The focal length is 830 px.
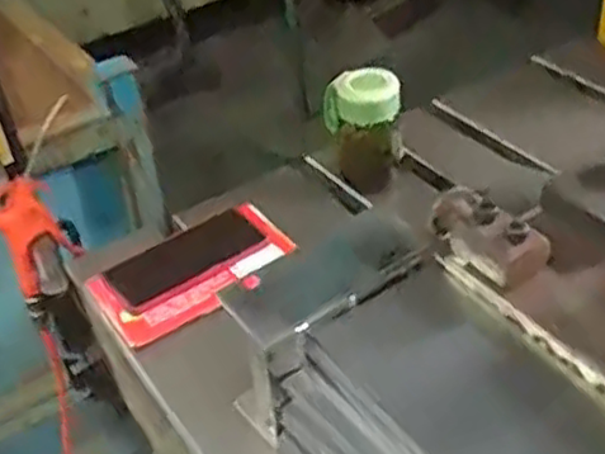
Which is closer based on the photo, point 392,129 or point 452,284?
point 452,284

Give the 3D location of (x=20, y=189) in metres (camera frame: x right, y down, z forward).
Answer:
(-0.289, -0.038, 0.853)

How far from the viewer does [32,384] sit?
1298mm

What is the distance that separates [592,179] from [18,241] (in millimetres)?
579

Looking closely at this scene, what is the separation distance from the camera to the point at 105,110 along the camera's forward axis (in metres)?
1.106

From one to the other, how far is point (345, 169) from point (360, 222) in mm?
69

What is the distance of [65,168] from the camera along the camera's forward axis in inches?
43.13

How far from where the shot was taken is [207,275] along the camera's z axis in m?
0.821

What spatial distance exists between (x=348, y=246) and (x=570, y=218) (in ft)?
1.098

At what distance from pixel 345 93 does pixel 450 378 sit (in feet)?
1.331

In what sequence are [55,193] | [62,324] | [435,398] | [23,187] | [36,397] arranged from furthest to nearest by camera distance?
[36,397] > [55,193] > [62,324] > [23,187] > [435,398]

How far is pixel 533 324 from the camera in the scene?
0.598 meters

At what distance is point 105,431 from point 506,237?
103.2cm

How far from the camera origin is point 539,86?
3.535ft

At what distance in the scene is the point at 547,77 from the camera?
108.2 cm

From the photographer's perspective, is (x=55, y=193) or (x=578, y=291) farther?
(x=55, y=193)

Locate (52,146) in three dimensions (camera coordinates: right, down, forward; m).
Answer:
(-0.312, -0.101, 1.038)

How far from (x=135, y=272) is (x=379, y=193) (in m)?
0.286

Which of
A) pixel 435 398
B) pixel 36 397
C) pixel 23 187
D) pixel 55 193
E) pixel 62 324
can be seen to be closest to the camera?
pixel 435 398

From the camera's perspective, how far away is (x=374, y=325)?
625mm

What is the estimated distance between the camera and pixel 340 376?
59.8 cm

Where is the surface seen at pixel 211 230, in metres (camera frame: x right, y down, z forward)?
(-0.096, 0.003, 0.871)

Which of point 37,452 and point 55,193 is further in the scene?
point 37,452
